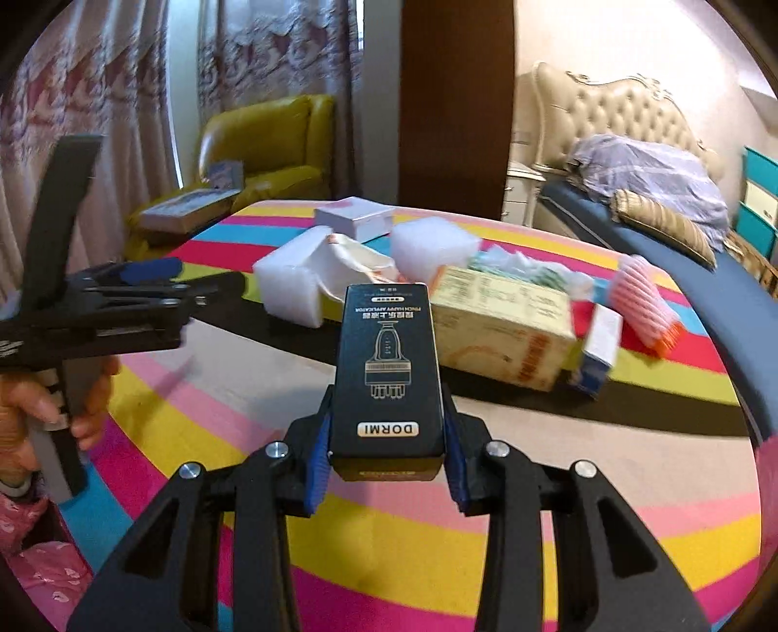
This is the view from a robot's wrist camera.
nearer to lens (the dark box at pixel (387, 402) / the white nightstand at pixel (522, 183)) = dark box
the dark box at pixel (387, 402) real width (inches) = 1.5
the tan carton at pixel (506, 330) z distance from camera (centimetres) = 17.3
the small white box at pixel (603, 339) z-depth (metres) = 0.178
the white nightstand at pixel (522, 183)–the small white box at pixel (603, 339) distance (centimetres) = 151.8
